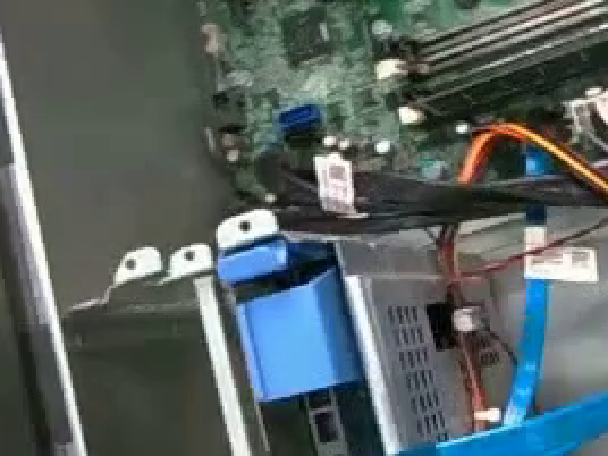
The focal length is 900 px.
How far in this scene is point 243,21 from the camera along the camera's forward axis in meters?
0.395

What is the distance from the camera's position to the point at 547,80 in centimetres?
34.5

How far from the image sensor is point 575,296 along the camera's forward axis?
358mm

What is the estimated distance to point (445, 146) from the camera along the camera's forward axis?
359mm

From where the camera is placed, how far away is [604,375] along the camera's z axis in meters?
0.352

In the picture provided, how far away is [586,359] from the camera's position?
35.5cm

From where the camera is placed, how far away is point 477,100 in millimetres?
356

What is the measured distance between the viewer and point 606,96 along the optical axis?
13.02 inches
